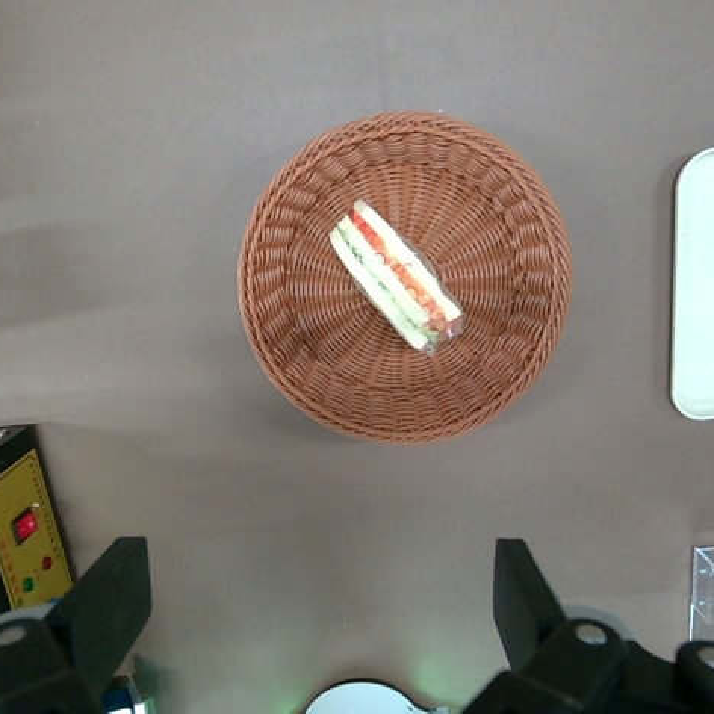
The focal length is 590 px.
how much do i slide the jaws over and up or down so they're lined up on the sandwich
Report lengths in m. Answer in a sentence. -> Shift it 0.036 meters right and 0.066 meters up.
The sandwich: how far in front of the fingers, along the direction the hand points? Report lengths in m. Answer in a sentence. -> I'd say 0.328 meters.
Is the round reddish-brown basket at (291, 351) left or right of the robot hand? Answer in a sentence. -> For the round reddish-brown basket, it's left.
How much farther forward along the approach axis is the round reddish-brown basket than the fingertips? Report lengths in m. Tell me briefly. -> About 0.399 meters.
